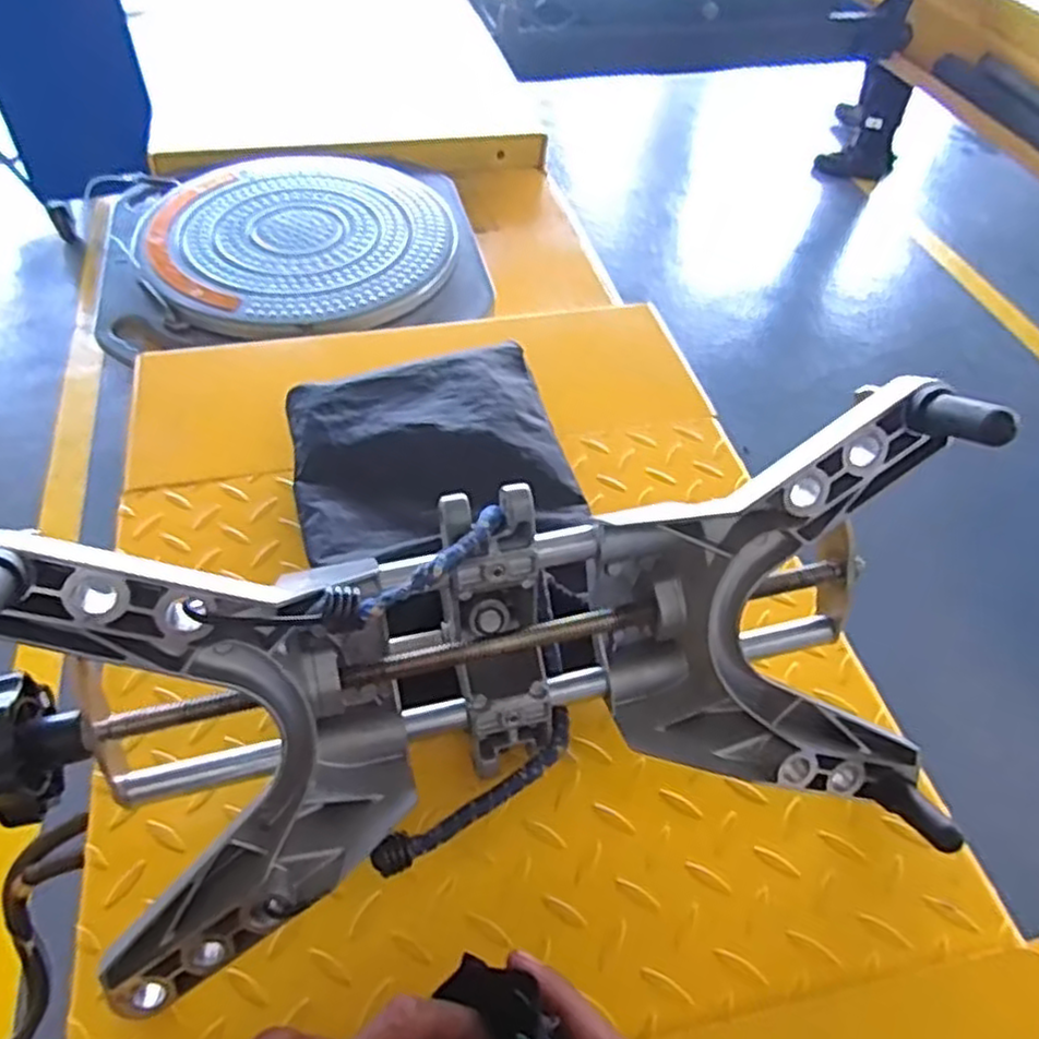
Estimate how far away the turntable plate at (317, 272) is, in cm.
86.1
